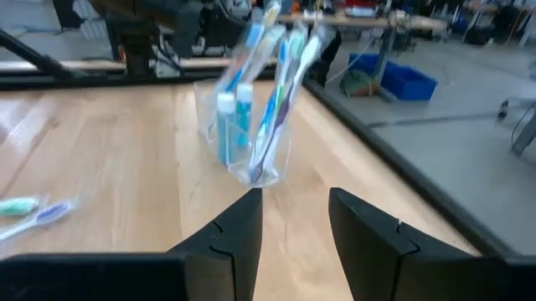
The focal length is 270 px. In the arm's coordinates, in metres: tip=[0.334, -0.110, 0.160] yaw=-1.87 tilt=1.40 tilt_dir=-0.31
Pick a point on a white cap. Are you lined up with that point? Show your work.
White cap: pixel (226, 97)
Going straight down, the gripper lands: below the image
Offset right in the image ≈ -0.061 m
Offset up in the image ≈ 0.235 m
Image right, in the arm's axes = (cos(yaw), sin(yaw)) = (cos(-1.87), sin(-1.87)) = (-0.295, -0.956)
Image up, in the arm's axes = (-sin(yaw), cos(yaw)) = (0.956, -0.295)
Move = offset right × image right + offset up × image up = -0.061 × (-0.295, -0.956) + 0.235 × (0.956, -0.295) = (0.243, -0.011) m
Goal = tip + move = (0.334, -0.110) + (0.243, -0.011) = (0.577, -0.121) m
Distance to move = √(0.243² + (-0.011)²) = 0.243 m
Lined up (within 0.02 m)? 0.243 ≥ 0.02, so no
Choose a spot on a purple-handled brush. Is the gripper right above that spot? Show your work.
Purple-handled brush: pixel (54, 212)
Going straight down, the gripper lands: below the image
Offset right in the image ≈ -0.228 m
Offset up in the image ≈ 0.125 m
Image right, in the arm's axes = (cos(yaw), sin(yaw)) = (cos(-1.87), sin(-1.87)) = (-0.295, -0.956)
Image up, in the arm's axes = (-sin(yaw), cos(yaw)) = (0.956, -0.295)
Move = offset right × image right + offset up × image up = -0.228 × (-0.295, -0.956) + 0.125 × (0.956, -0.295) = (0.187, 0.181) m
Goal = tip + move = (0.334, -0.110) + (0.187, 0.181) = (0.521, 0.071) m
Distance to move = √(0.187² + 0.181²) = 0.260 m
Lined up (within 0.02 m)? 0.260 ≥ 0.02, so no
